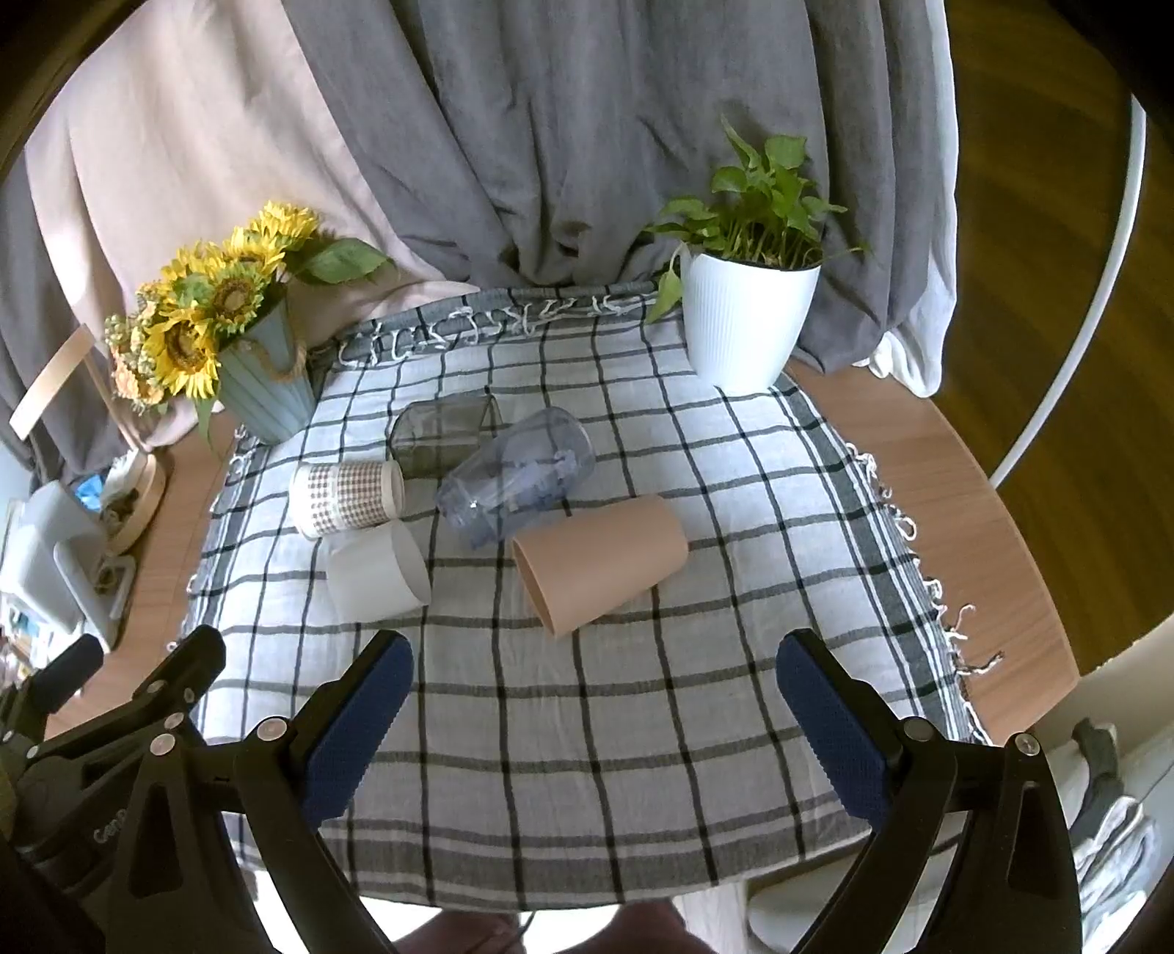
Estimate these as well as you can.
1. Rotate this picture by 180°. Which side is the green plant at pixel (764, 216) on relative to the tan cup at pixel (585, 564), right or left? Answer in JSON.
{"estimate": "left"}
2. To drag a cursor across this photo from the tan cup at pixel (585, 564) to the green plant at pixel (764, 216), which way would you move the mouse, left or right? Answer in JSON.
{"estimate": "right"}
